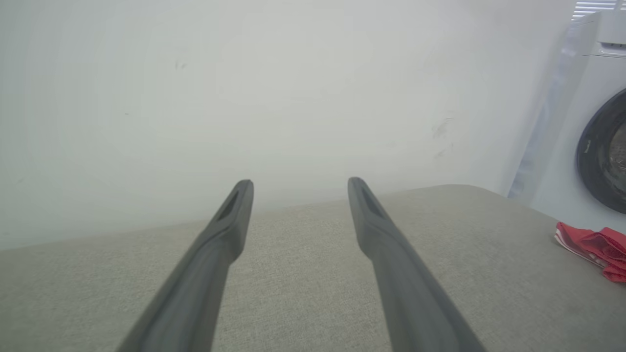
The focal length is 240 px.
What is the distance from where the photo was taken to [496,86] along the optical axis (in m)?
0.79

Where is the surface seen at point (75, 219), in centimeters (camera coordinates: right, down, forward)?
(-50.1, 11.0, 48.5)

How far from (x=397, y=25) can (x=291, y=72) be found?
0.30 meters

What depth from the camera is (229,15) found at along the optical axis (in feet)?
1.52

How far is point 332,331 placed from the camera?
0.747 ft

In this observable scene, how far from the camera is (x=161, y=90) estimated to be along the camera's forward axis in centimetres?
46.4

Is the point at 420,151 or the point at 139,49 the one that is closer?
the point at 139,49

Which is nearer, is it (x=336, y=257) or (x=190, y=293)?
(x=190, y=293)

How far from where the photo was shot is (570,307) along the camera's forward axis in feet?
0.86

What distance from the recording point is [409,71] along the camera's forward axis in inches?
25.65

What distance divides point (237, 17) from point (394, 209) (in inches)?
19.18

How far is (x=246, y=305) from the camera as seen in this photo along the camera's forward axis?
25.0cm

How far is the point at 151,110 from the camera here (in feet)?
1.54

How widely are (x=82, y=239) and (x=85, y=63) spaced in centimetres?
30.6

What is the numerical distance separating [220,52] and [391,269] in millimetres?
530

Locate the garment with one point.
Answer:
(589,247)

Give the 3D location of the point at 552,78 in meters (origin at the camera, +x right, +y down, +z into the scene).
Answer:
(0.930, -0.344, 0.886)

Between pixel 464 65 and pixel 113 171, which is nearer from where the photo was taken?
pixel 113 171
